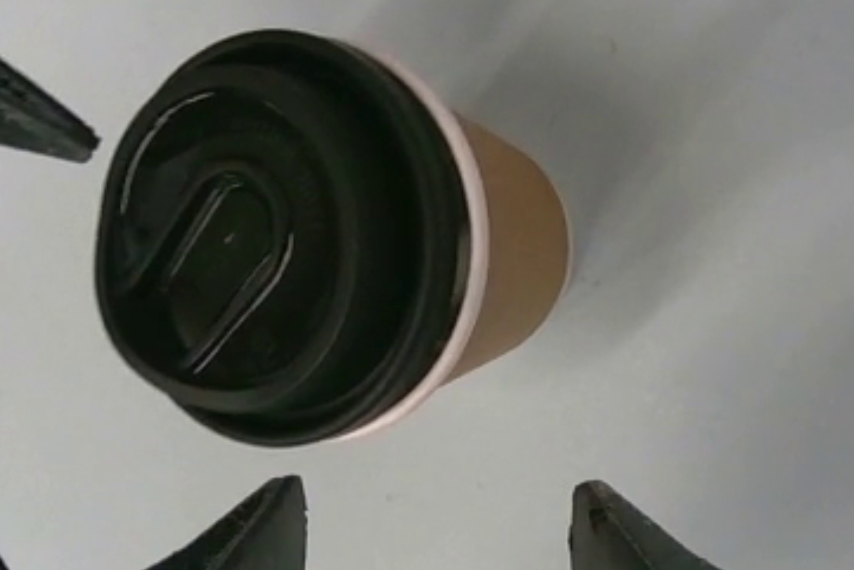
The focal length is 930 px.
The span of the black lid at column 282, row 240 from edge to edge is 3 in.
